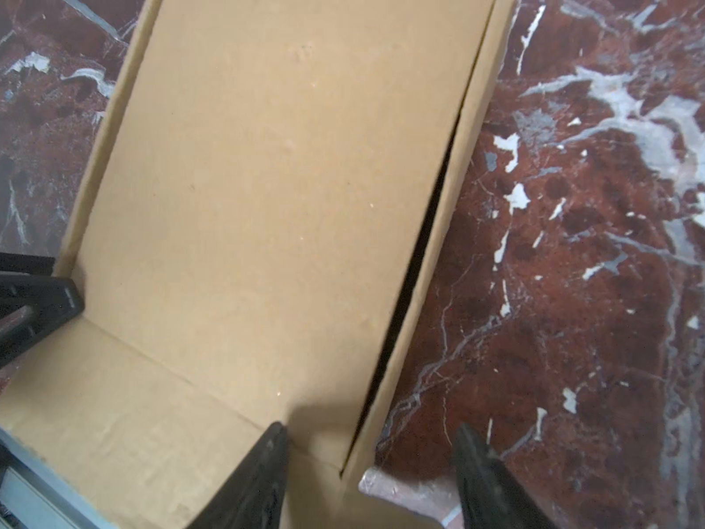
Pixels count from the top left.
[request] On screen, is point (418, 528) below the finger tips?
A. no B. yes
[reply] B
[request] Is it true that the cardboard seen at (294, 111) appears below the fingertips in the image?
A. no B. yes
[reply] A
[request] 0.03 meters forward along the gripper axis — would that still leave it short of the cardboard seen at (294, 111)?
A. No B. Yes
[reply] B
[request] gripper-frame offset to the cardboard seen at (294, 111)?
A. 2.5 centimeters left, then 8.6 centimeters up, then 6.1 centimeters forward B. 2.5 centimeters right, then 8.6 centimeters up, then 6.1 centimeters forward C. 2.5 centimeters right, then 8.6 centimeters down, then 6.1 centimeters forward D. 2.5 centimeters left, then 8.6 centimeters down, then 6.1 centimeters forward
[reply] A
